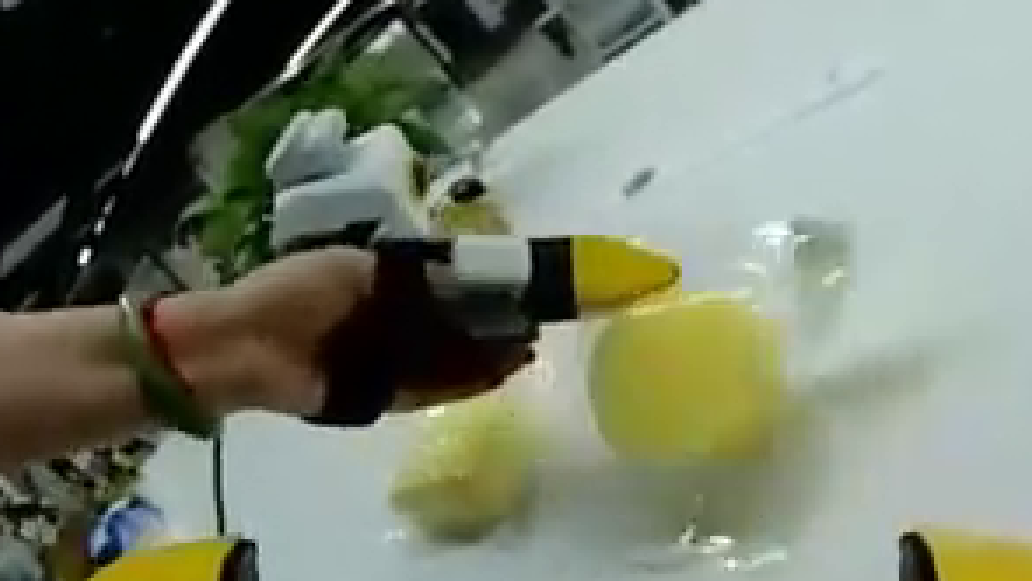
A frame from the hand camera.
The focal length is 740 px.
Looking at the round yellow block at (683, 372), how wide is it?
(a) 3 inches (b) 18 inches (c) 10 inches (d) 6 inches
(a) 3 inches
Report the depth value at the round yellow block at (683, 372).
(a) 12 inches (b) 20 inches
(a) 12 inches
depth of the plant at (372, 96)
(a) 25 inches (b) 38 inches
(b) 38 inches
